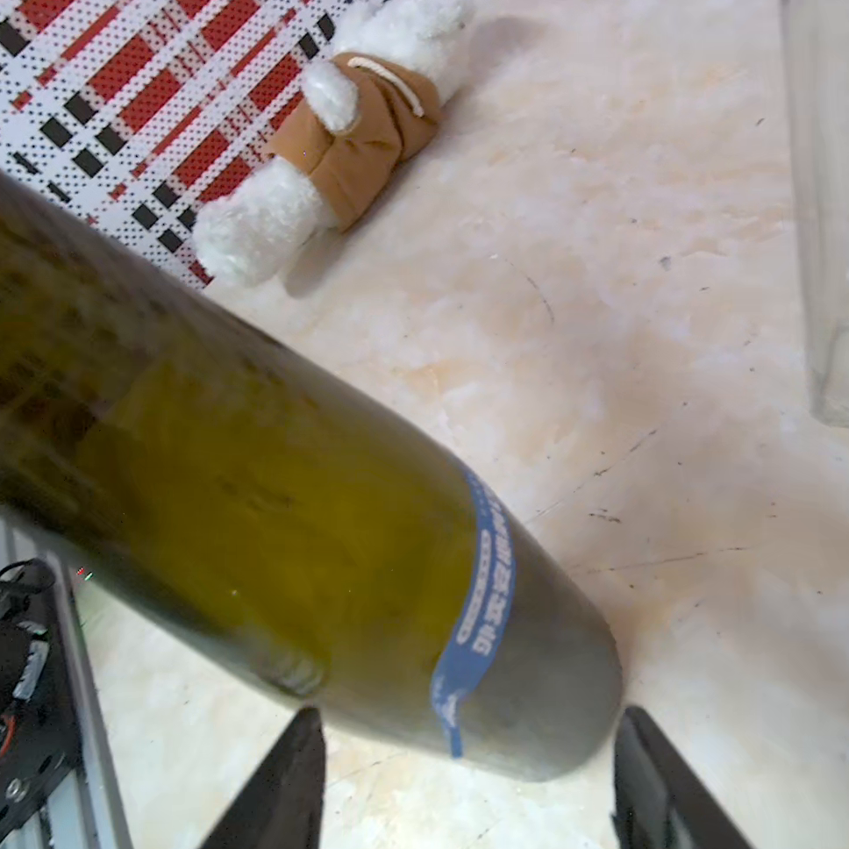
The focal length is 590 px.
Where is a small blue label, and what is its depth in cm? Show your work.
Position in the image: (467, 655)
Opposite edges: (453, 757), (494, 494)
Span in pixels = sqrt((494 - 453)^2 + (757 - 494)^2) = 266 px
Actual span ≈ 7.1 cm
Distance from the camera = focal length * actual span / span in pixels = 590 * 7.1 / 266 = 15.7 cm
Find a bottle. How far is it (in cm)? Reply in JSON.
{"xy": [287, 524], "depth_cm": 11.2}
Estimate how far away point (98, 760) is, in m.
0.36
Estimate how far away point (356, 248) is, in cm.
52.6
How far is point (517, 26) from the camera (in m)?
0.59
